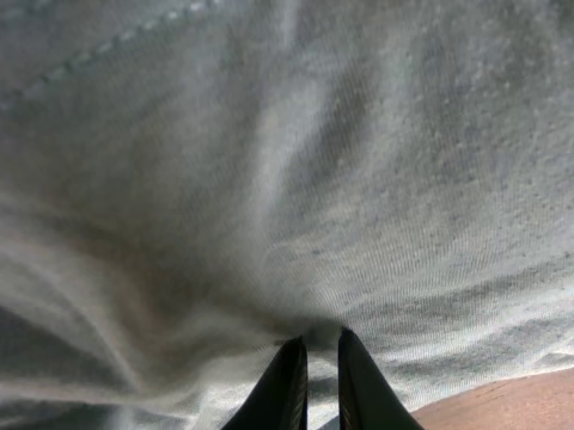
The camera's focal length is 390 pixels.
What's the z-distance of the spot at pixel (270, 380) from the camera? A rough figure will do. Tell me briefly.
About 0.07 m.
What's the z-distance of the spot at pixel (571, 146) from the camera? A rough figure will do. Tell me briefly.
About 0.06 m.
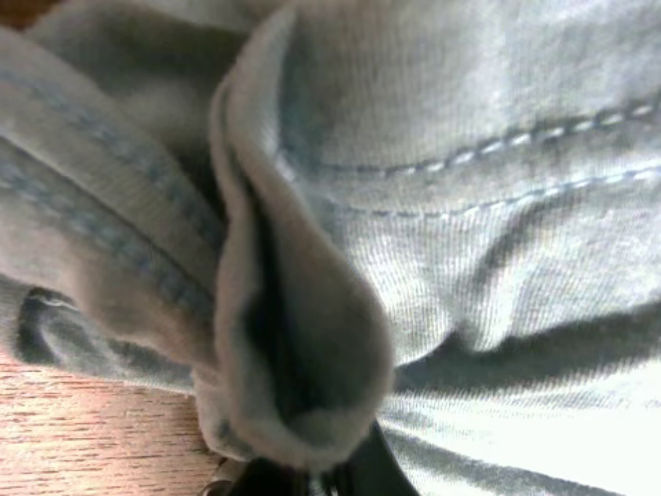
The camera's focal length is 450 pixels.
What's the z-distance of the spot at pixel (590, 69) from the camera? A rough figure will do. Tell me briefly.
About 0.07 m.
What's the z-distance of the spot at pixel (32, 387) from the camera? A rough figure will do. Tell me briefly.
About 0.09 m.
